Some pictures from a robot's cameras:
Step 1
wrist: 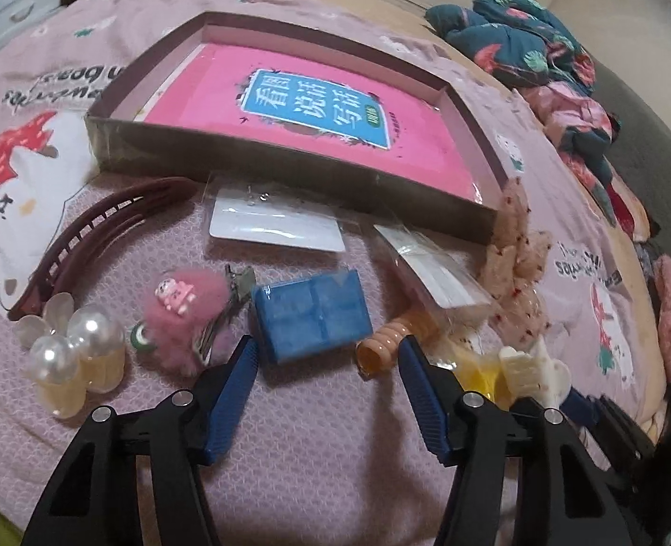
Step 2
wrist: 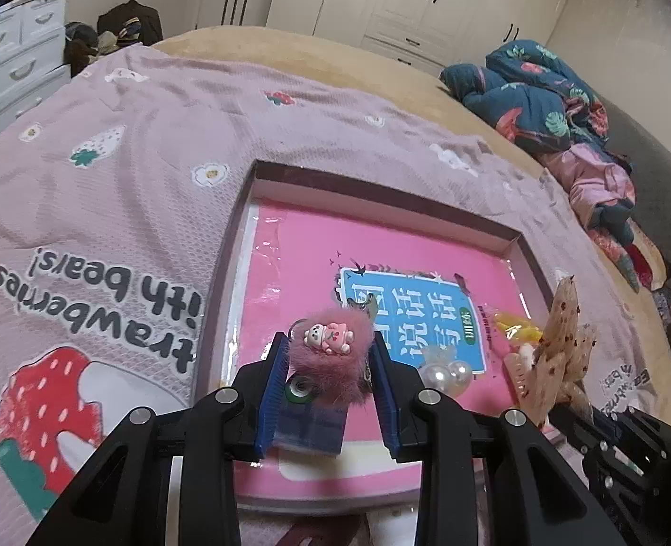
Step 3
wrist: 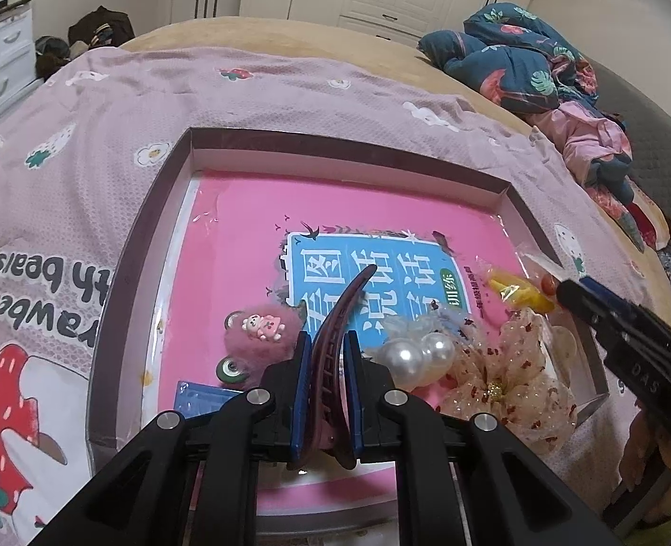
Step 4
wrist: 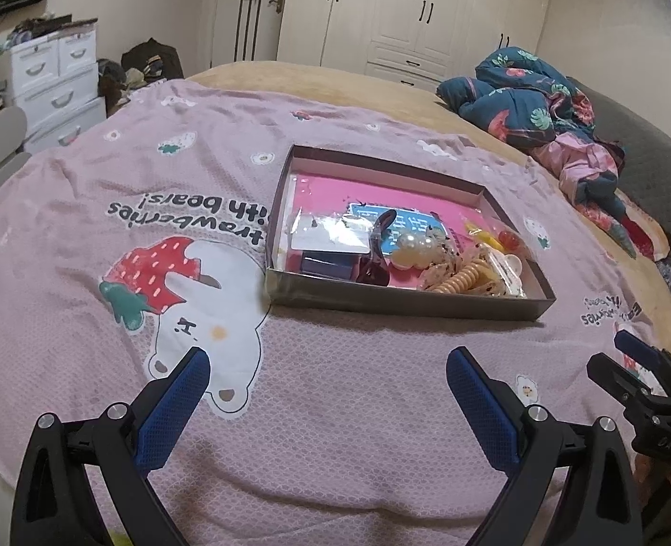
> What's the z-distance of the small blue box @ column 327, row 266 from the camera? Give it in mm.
239 mm
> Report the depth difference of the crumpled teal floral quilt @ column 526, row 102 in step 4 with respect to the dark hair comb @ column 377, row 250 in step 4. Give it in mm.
607 mm
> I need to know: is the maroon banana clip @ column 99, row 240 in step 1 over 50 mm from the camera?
yes
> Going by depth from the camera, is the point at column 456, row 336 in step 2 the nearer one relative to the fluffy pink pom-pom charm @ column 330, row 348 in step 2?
no
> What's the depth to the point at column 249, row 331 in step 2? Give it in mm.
170 mm
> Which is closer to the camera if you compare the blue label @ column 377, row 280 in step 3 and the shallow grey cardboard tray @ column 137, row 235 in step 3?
the shallow grey cardboard tray
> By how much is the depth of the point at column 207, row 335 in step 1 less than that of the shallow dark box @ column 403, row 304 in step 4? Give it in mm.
138 mm
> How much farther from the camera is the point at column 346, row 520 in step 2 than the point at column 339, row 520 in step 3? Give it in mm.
28 mm
